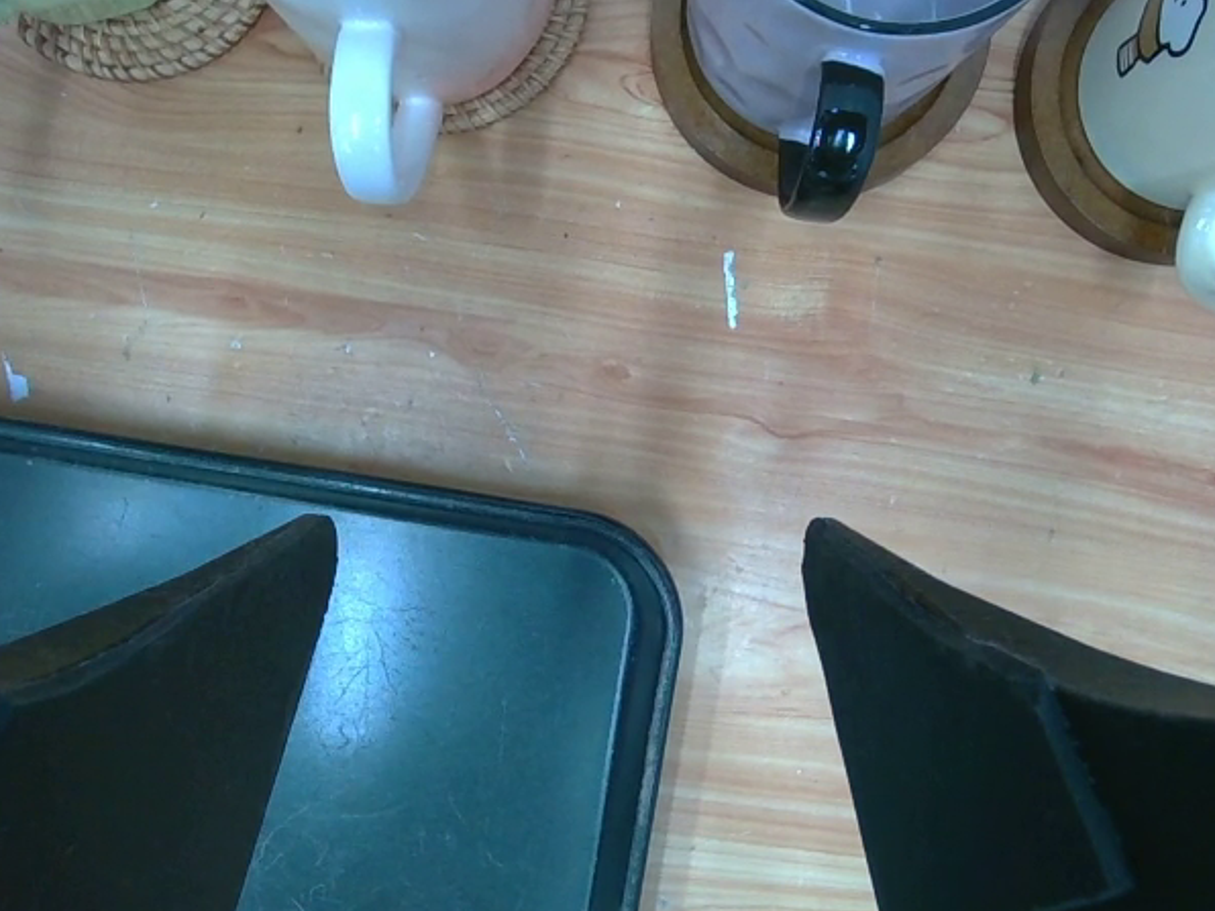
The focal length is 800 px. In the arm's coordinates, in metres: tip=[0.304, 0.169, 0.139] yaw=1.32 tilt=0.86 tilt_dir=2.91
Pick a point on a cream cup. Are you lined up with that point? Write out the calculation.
Cream cup: pixel (1177, 33)
Where the gripper would land if lowered straight down: (589, 490)
Error right in the image: about 0.159 m
Error up in the image: about 0.126 m
Image right, in the arm's axes = (cos(yaw), sin(yaw)) = (cos(1.32), sin(1.32)) = (0.248, 0.969)
Image up, in the arm's axes = (-sin(yaw), cos(yaw)) = (-0.969, 0.248)
Move = error right * image right + error up * image up = 0.159 * (0.248, 0.969) + 0.126 * (-0.969, 0.248) = (-0.083, 0.185) m
Goal = tip + move = (0.304, 0.169) + (-0.083, 0.185) = (0.221, 0.354) m
Distance to move = sqrt((-0.083)^2 + 0.185^2) = 0.203 m
Lined up (within 0.02 m)? 0.203 >= 0.02, so no
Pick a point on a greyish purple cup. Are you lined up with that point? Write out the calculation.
Greyish purple cup: pixel (834, 106)
Where the gripper would land if lowered straight down: (589, 490)
Error right in the image: about 0.059 m
Error up in the image: about 0.095 m
Image right, in the arm's axes = (cos(yaw), sin(yaw)) = (cos(1.32), sin(1.32)) = (0.248, 0.969)
Image up, in the arm's axes = (-sin(yaw), cos(yaw)) = (-0.969, 0.248)
Move = error right * image right + error up * image up = 0.059 * (0.248, 0.969) + 0.095 * (-0.969, 0.248) = (-0.077, 0.081) m
Goal = tip + move = (0.304, 0.169) + (-0.077, 0.081) = (0.227, 0.250) m
Distance to move = sqrt((-0.077)^2 + 0.081^2) = 0.112 m
Lined up (within 0.02 m)? 0.112 >= 0.02, so no
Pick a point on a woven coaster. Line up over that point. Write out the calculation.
Woven coaster: pixel (535, 43)
Where the gripper would land if lowered straight down: (589, 490)
Error right in the image: about -0.017 m
Error up in the image: about 0.143 m
Image right, in the arm's axes = (cos(yaw), sin(yaw)) = (cos(1.32), sin(1.32)) = (0.248, 0.969)
Image up, in the arm's axes = (-sin(yaw), cos(yaw)) = (-0.969, 0.248)
Move = error right * image right + error up * image up = -0.017 * (0.248, 0.969) + 0.143 * (-0.969, 0.248) = (-0.143, 0.019) m
Goal = tip + move = (0.304, 0.169) + (-0.143, 0.019) = (0.161, 0.188) m
Distance to move = sqrt((-0.143)^2 + 0.019^2) = 0.144 m
Lined up to begin with (within 0.02 m)? 0.144 >= 0.02, so no
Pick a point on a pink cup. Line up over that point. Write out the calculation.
Pink cup: pixel (392, 3)
Where the gripper would land if lowered straight down: (589, 490)
Error right in the image: about -0.043 m
Error up in the image: about 0.118 m
Image right, in the arm's axes = (cos(yaw), sin(yaw)) = (cos(1.32), sin(1.32)) = (0.248, 0.969)
Image up, in the arm's axes = (-sin(yaw), cos(yaw)) = (-0.969, 0.248)
Move = error right * image right + error up * image up = -0.043 * (0.248, 0.969) + 0.118 * (-0.969, 0.248) = (-0.125, -0.012) m
Goal = tip + move = (0.304, 0.169) + (-0.125, -0.012) = (0.179, 0.157) m
Distance to move = sqrt((-0.125)^2 + (-0.012)^2) = 0.126 m
Lined up to begin with (within 0.02 m)? 0.126 >= 0.02, so no
